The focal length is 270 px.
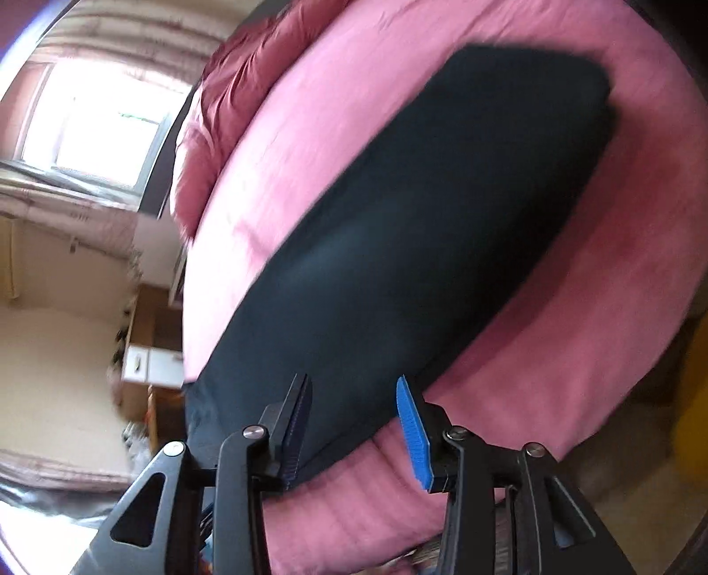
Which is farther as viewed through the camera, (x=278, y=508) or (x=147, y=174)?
(x=147, y=174)

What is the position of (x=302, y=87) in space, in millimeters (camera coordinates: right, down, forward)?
(-113, -521, 477)

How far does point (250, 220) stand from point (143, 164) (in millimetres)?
1895

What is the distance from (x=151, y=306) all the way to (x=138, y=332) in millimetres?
353

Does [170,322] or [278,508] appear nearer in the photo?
[278,508]

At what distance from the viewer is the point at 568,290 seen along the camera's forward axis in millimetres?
99

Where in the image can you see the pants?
[421,243]

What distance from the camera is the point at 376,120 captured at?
237 mm

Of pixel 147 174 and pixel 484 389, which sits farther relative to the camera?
pixel 147 174

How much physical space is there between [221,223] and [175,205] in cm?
59.4

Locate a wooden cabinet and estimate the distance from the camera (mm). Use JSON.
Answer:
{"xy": [146, 362], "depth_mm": 1384}

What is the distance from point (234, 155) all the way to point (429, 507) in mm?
1091

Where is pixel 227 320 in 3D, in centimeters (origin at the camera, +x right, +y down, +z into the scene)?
(-20.1, 1.9, 41.5)

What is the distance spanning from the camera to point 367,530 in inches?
5.94

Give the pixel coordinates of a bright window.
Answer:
[97, 119]

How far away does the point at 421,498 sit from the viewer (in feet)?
0.433

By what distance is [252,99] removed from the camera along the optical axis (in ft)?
2.580

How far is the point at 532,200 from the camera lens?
111mm

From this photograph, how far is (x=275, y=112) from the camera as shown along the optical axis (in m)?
0.584

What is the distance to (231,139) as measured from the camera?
34.19 inches
